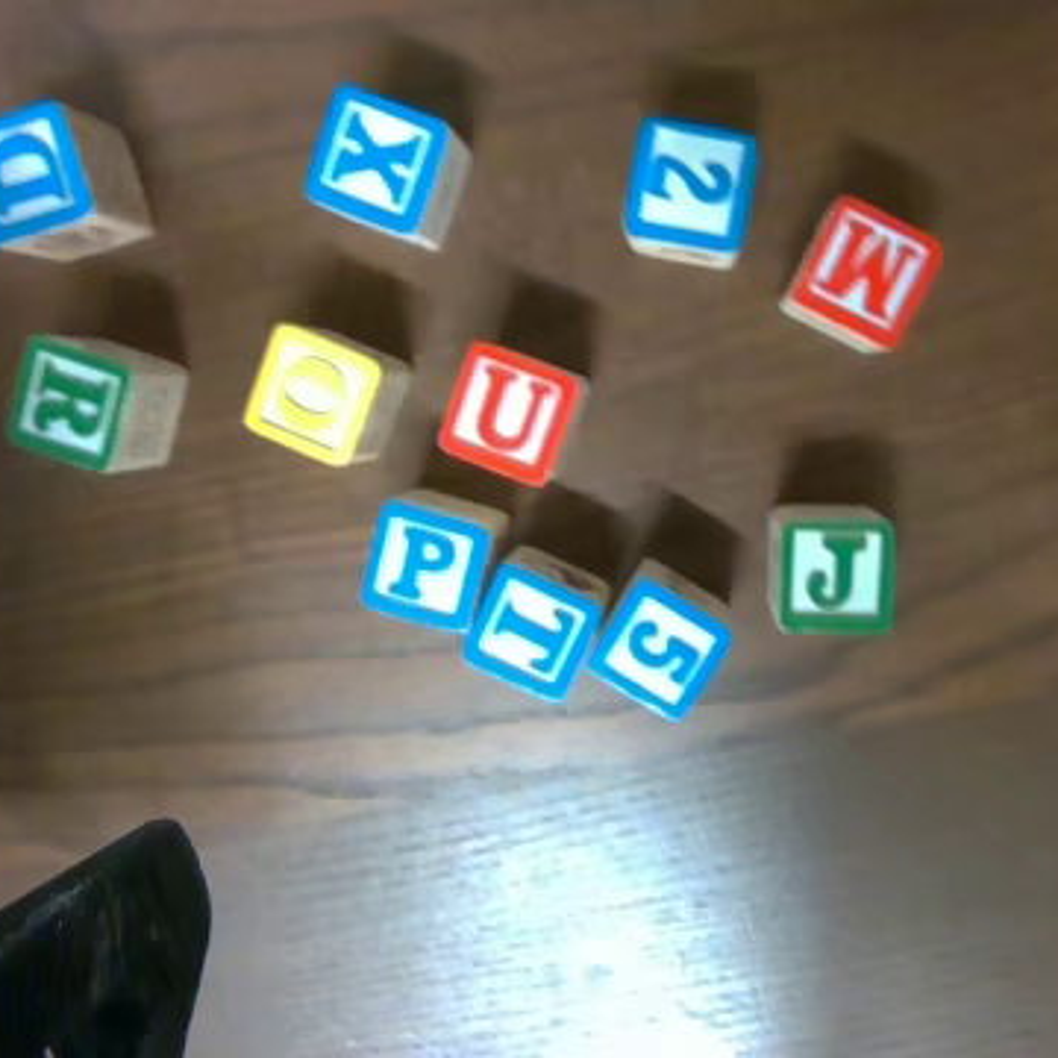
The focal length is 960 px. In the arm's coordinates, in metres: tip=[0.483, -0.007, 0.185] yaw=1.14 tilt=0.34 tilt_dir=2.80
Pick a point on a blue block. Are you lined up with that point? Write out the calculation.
Blue block: pixel (665, 645)
Spot straight below the gripper: (672, 600)
Error right in the picture ≈ -0.002 m
Error up in the picture ≈ -0.012 m
Picture right, in the arm's axes = (cos(yaw), sin(yaw)) = (cos(1.14), sin(1.14)) = (0.418, 0.909)
Picture up, in the arm's axes = (-sin(yaw), cos(yaw)) = (-0.909, 0.418)
Move = error right × picture right + error up × picture up = -0.002 × (0.418, 0.909) + (-0.012) × (-0.909, 0.418) = (0.010, -0.007) m
Target = tip + move = (0.483, -0.007) + (0.010, -0.007) = (0.493, -0.014) m
Length of the move = √(0.010² + (-0.007)²) = 0.012 m
Lined up (within 0.02 m)? 0.012 < 0.02, so yes
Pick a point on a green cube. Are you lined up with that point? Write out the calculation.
Green cube: pixel (833, 542)
Spot straight below the gripper: (672, 600)
Error right in the picture ≈ 0.042 m
Error up in the picture ≈ 0.016 m
Picture right, in the arm's axes = (cos(yaw), sin(yaw)) = (cos(1.14), sin(1.14)) = (0.418, 0.909)
Picture up, in the arm's axes = (-sin(yaw), cos(yaw)) = (-0.909, 0.418)
Move = error right × picture right + error up × picture up = 0.042 × (0.418, 0.909) + 0.016 × (-0.909, 0.418) = (0.003, 0.045) m
Target = tip + move = (0.483, -0.007) + (0.003, 0.045) = (0.486, 0.038) m
Length of the move = √(0.003² + 0.045²) = 0.045 m
Lined up (within 0.02 m)? 0.045 ≥ 0.02, so no
